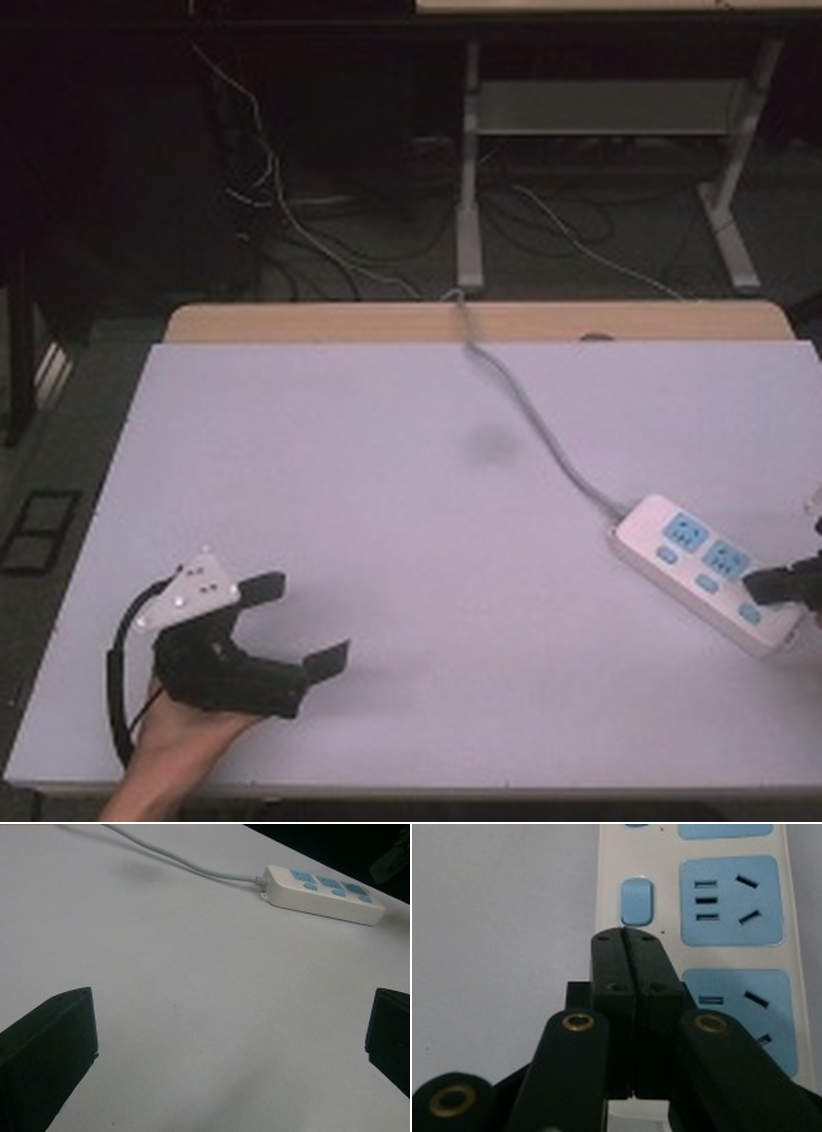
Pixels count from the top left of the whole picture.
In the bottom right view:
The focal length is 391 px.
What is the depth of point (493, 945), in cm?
18.6
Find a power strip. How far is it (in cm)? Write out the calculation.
Location: (729, 894)
Endpoints: (597, 914), (791, 893)
Apparent size = √((791 − 597)² + (914 − 893)²) = 195 px
Real size ≈ 6.9 cm
Distance = focal length × real size / apparent size = 391 × 6.9 / 195 = 13.8 cm
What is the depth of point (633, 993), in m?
0.077
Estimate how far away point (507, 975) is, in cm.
18.0
